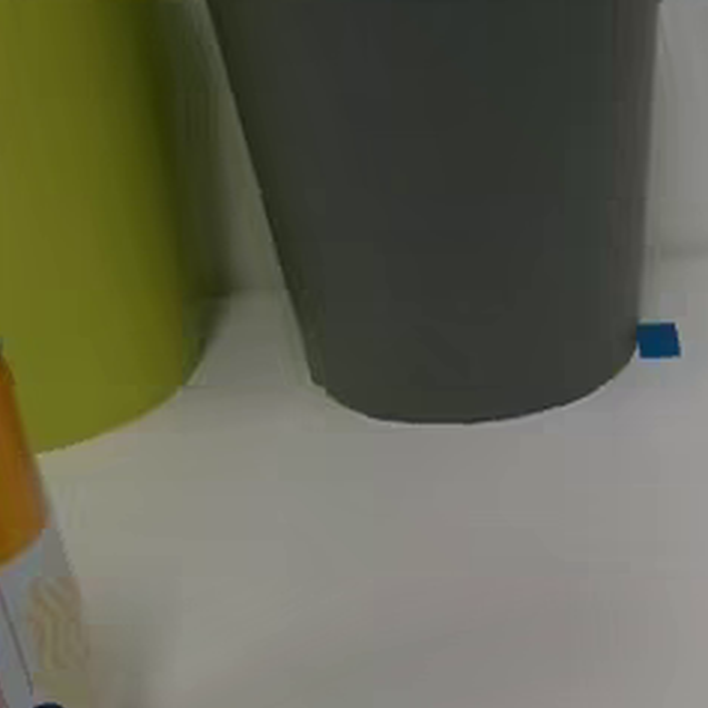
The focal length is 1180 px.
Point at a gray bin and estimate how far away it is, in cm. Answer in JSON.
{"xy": [449, 118], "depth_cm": 42.9}
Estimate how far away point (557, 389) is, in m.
0.50
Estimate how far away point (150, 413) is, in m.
0.54
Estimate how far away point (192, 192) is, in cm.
63.3
